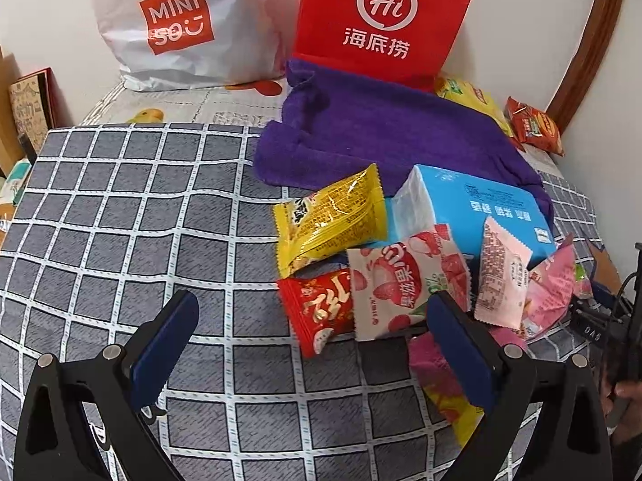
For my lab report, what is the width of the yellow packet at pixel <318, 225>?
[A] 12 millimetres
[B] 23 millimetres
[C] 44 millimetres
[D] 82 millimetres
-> C
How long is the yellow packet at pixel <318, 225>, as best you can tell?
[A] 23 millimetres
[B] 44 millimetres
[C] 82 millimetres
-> C
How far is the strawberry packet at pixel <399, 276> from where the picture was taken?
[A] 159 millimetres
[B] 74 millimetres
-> A
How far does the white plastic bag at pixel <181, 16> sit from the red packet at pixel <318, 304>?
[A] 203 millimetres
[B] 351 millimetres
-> B
